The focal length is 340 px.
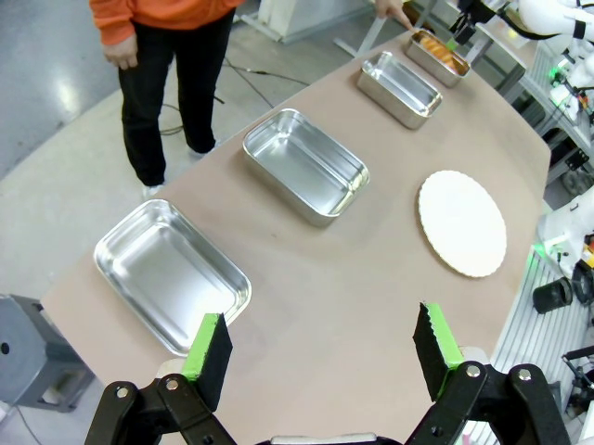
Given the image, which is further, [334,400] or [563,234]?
[563,234]

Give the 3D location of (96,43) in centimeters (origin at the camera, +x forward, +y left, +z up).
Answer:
(166.7, 128.9, 119.0)

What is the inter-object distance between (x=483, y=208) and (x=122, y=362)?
69.6 cm

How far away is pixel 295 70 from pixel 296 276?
1.800m

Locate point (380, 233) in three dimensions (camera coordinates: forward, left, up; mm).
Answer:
(544, -139, -9)

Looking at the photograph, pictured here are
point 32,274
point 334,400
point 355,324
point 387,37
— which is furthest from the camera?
point 387,37

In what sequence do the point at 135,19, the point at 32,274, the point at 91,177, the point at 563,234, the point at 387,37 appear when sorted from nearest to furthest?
the point at 135,19
the point at 563,234
the point at 32,274
the point at 91,177
the point at 387,37

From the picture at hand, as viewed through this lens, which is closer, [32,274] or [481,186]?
[481,186]

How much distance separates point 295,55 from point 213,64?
1208 mm

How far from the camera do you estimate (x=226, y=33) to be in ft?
2.925

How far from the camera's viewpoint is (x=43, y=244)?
1186 millimetres

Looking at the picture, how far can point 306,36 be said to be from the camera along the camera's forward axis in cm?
213.5

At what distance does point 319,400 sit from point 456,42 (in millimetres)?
820

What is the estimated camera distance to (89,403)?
0.996m

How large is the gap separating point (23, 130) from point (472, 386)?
2052mm

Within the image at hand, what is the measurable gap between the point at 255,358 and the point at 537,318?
801 mm

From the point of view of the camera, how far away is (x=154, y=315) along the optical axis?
39.8cm

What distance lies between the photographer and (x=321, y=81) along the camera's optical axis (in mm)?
660

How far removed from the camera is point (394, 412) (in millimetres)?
430

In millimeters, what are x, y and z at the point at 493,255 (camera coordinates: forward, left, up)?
(582, -385, -55)

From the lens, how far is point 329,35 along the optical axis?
2.211 m

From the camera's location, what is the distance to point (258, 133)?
0.513 meters

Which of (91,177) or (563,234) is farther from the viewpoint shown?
(91,177)
